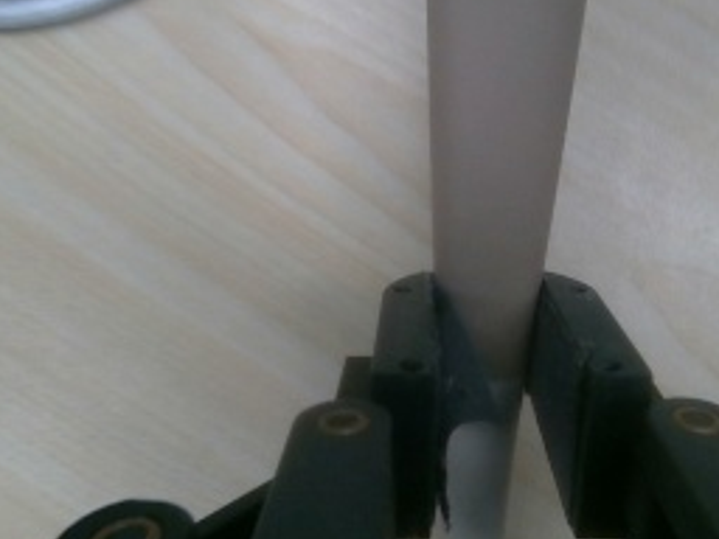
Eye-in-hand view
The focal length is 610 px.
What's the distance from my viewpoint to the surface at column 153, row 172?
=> Approx. 14.5 cm.
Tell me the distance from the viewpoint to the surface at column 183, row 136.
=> Approx. 14.3 cm.
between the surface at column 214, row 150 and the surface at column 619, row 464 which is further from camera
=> The surface at column 214, row 150.
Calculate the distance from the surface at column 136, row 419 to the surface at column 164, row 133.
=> Approx. 6.7 cm.
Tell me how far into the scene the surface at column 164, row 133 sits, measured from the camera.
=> Approx. 14.4 cm.
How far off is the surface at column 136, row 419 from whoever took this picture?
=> Approx. 14.9 cm.
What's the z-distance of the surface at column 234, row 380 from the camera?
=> Approx. 14.5 cm.
